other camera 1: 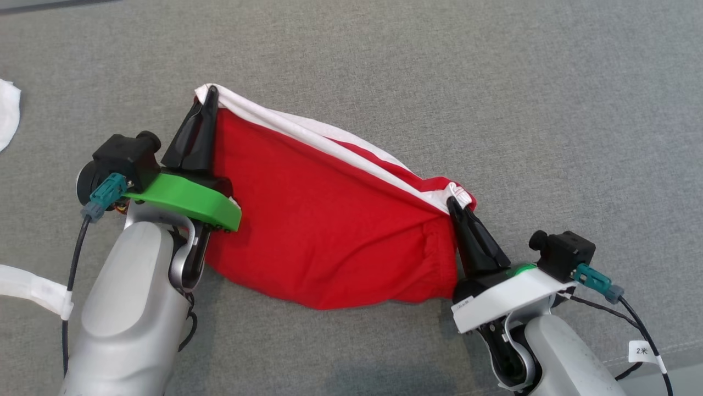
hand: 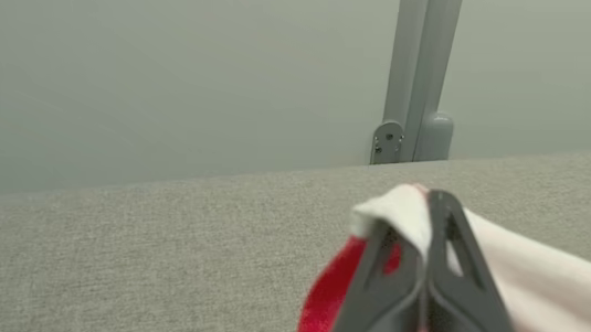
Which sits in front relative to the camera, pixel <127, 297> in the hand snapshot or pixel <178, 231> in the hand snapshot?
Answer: Pixel <127, 297> in the hand snapshot.
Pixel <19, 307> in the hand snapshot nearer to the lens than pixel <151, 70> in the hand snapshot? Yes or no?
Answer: Yes.
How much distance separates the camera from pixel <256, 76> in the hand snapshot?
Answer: 55.4 centimeters.
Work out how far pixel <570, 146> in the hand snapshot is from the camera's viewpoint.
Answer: 68.0 centimeters.
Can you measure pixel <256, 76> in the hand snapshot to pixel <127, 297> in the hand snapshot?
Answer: 36.0 centimeters.
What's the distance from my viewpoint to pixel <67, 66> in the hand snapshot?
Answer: 52.3 centimeters.
